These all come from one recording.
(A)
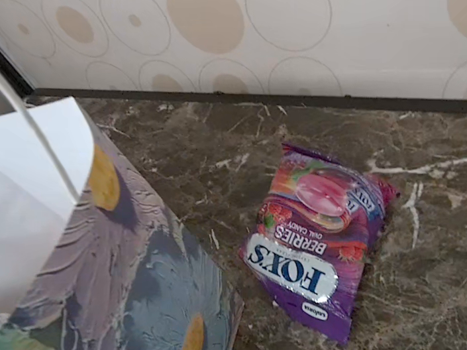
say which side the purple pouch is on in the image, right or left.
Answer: Right
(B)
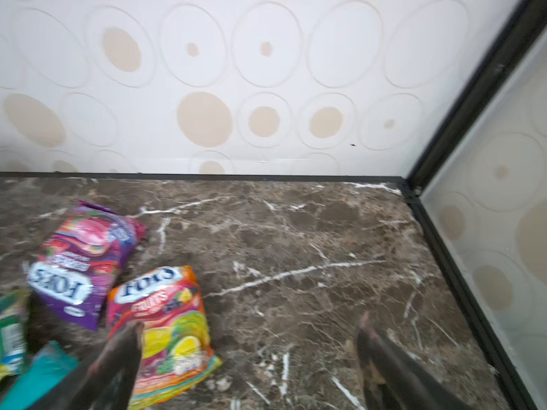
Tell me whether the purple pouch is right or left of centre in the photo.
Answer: Left
